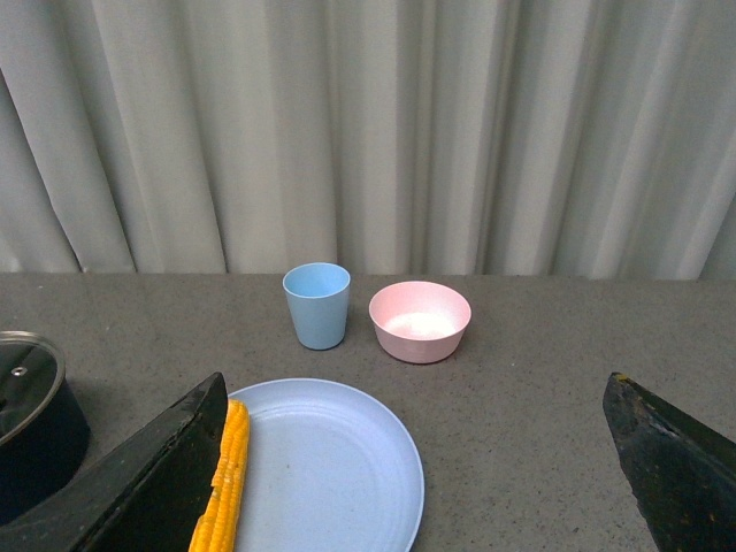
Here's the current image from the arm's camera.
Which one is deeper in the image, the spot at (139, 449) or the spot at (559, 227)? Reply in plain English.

It would be the spot at (559, 227).

